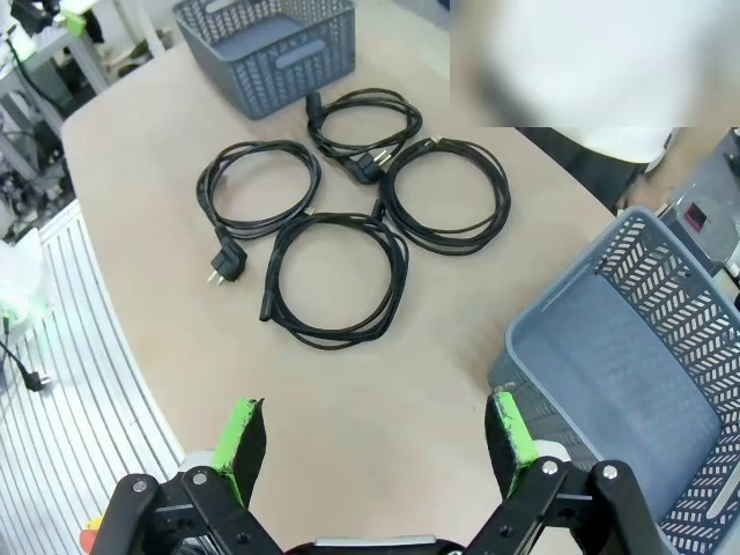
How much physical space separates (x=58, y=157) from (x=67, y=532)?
1895mm

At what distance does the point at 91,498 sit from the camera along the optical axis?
19.32 inches

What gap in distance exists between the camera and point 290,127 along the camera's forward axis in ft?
1.908

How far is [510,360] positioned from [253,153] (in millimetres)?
451

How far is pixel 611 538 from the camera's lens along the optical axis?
0.069 metres

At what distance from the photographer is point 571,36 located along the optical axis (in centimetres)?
40.4

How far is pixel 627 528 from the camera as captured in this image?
0.066 m

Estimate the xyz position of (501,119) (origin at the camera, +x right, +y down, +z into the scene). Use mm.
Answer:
(196, -250, 574)

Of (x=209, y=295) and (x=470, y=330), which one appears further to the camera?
(x=209, y=295)

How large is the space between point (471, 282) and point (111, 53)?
245.9cm

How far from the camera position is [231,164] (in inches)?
21.97

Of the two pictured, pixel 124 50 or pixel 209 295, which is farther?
pixel 124 50

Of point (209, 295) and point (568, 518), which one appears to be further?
point (209, 295)

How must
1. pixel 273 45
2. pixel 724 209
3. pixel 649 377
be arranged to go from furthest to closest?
pixel 724 209
pixel 273 45
pixel 649 377

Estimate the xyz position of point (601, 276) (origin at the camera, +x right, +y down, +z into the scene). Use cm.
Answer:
(28.1, -1.1, 45.5)

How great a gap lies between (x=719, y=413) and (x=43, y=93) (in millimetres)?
2355

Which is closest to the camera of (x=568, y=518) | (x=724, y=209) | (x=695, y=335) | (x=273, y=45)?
(x=568, y=518)

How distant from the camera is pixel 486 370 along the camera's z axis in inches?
16.67

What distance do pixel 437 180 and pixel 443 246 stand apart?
0.099 metres

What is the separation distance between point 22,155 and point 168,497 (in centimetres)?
221.7

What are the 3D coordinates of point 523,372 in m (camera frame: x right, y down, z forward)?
(0.115, 0.066, 0.298)

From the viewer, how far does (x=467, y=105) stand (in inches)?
23.06

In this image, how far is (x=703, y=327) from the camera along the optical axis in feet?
1.133
